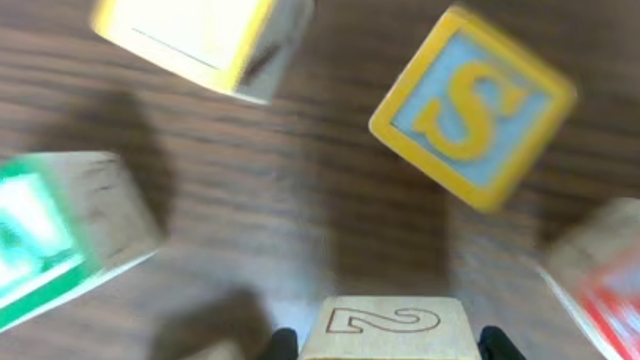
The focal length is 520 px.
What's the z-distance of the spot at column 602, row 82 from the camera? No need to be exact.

121 millimeters

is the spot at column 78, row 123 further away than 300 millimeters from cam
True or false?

false

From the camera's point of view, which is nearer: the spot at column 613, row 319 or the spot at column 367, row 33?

the spot at column 613, row 319

